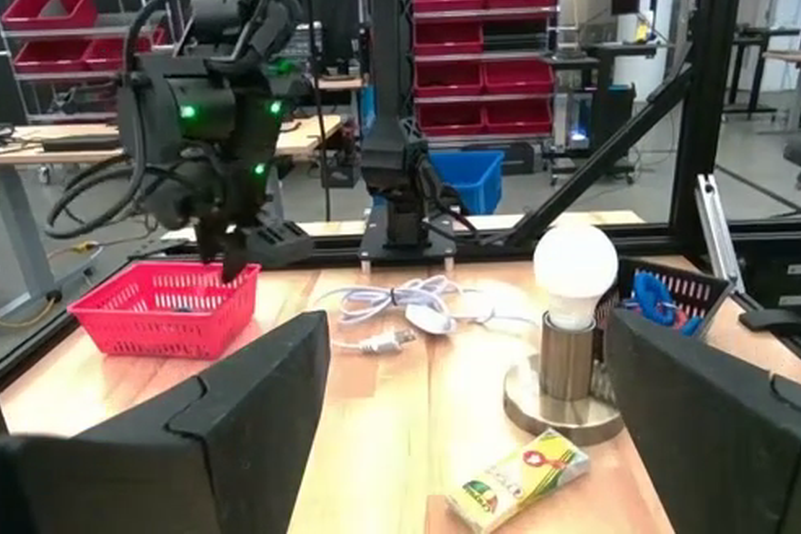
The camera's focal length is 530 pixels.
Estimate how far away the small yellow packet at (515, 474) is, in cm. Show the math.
Physical size ≈ 3.2 cm
Endpoints: (505, 458), (533, 502)
Size in the image = sqrt((533 - 505)^2 + (502 - 458)^2) = 52 px
Distance = focal length * physical size / size in the image = 530 * 3.2 / 52 = 32.6 cm
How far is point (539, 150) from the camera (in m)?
4.328
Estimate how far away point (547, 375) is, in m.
0.407
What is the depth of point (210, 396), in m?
0.069
